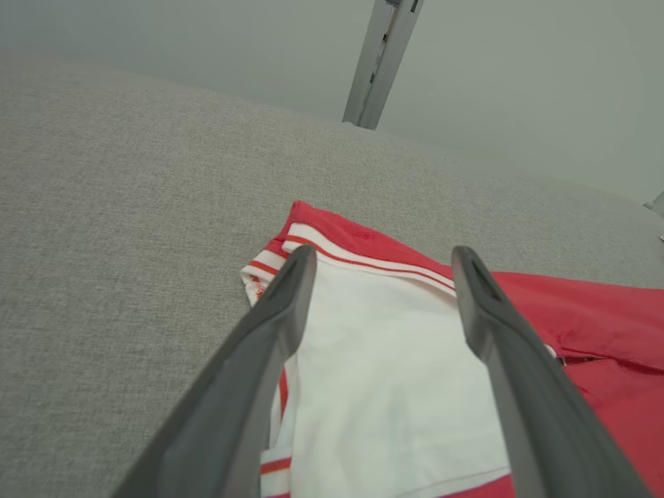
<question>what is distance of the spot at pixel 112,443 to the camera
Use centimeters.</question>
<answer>It's roughly 13.7 cm from the lens.</answer>
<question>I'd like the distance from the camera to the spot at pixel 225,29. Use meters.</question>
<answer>Looks like 0.558 m.</answer>
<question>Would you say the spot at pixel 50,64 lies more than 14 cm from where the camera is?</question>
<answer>Yep</answer>
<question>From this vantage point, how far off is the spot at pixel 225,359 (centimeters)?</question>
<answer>Maybe 7.0 cm.</answer>
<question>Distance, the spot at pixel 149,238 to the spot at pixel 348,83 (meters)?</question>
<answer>Around 0.550 m.</answer>
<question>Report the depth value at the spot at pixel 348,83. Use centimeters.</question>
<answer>It's 63.2 cm away.</answer>
